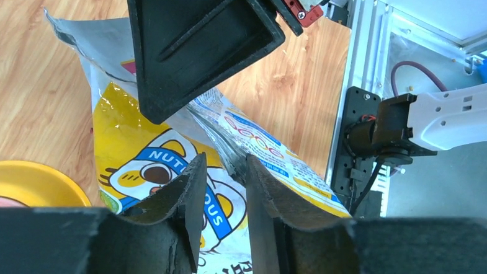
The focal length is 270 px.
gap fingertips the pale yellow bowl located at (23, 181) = 30.7 cm
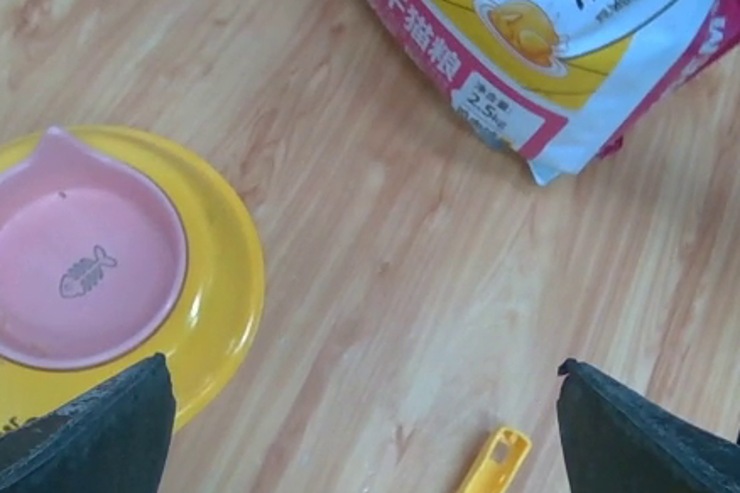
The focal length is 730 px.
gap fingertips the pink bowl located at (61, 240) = 34.5 cm
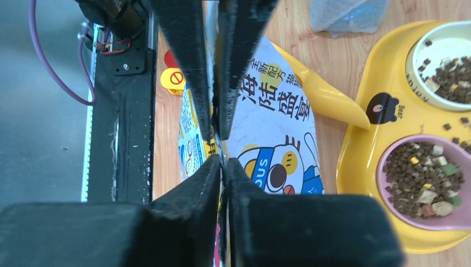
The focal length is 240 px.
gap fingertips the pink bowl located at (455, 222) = 35.4 cm
